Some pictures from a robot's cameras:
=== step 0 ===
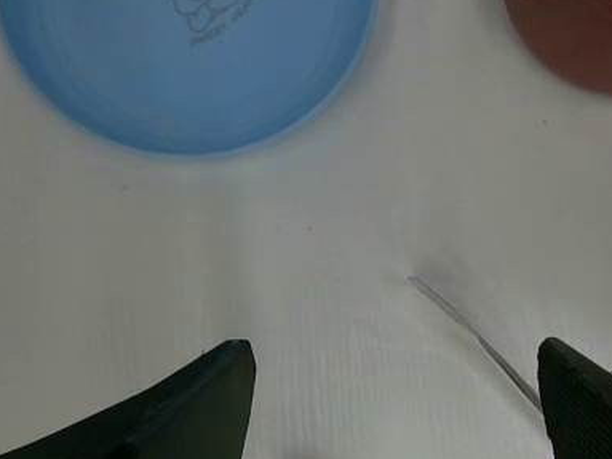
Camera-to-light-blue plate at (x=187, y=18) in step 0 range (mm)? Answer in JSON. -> {"value_mm": 365}
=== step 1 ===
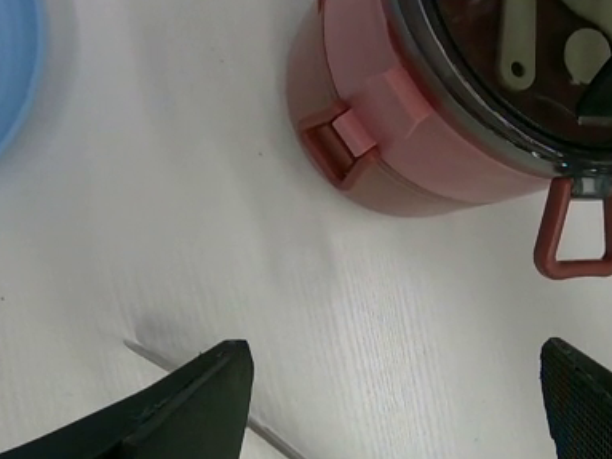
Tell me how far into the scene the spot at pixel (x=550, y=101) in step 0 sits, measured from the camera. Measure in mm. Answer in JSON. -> {"value_mm": 352}
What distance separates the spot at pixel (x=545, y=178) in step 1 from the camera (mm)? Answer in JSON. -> {"value_mm": 214}
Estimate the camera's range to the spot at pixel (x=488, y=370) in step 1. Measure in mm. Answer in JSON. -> {"value_mm": 381}
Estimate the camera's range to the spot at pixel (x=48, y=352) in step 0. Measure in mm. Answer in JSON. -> {"value_mm": 348}
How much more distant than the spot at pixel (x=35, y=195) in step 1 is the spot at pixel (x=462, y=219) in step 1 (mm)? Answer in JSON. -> {"value_mm": 58}
